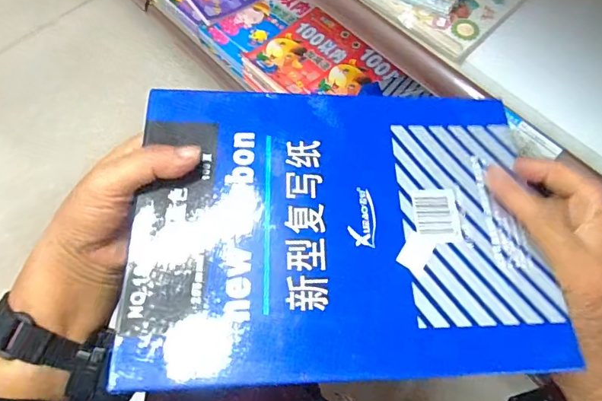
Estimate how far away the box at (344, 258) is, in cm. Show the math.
Edge pixels: (112, 327), (573, 327)
Physical size ≈ 29.1 cm
Size in the image = 573 − 112 = 461 px
Focal length ≈ 450 px
Depth = focal length × physical size / size in the image = 450 × 29.1 / 461 = 28.4 cm
